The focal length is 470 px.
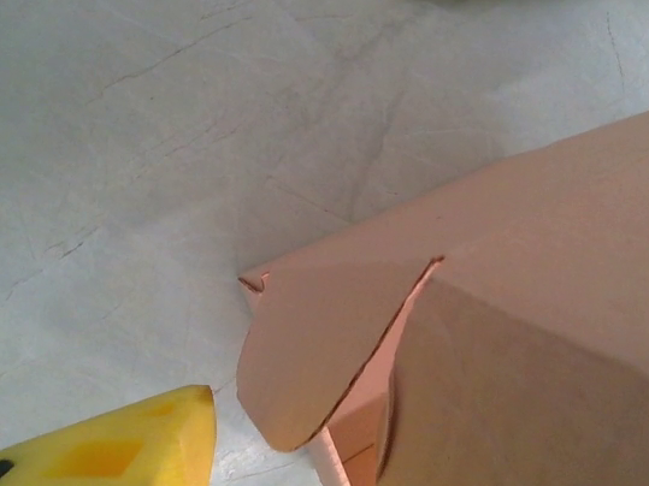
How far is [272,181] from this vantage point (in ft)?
0.651

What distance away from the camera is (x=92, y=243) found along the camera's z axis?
0.173 m

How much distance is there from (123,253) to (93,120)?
0.050m

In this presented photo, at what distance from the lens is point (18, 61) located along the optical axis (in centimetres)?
16.0

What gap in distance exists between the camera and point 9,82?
159 millimetres

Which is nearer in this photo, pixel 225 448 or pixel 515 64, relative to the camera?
pixel 225 448

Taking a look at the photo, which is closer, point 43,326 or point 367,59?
point 43,326

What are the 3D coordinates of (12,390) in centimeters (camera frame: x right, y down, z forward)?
(-11.2, 5.3, 16.7)

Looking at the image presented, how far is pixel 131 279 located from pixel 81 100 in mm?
69

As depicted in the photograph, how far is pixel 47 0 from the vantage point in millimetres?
162

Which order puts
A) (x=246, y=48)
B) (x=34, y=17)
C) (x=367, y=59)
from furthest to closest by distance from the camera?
(x=367, y=59), (x=246, y=48), (x=34, y=17)

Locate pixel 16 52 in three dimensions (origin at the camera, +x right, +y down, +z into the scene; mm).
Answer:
(-108, -67, 159)

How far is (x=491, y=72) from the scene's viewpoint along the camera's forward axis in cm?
23.8

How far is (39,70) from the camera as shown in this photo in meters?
0.162

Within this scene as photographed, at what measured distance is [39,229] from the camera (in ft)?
0.545

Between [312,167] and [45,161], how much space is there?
103mm

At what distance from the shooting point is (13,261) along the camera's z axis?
0.164 meters

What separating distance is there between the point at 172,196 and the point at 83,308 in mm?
53

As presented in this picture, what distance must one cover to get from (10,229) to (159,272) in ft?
0.176

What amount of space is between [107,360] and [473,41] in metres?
0.220

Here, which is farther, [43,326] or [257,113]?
[257,113]

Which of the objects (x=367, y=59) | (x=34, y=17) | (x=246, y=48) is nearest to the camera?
(x=34, y=17)

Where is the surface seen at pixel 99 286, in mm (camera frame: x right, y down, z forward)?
(-85, 17, 175)
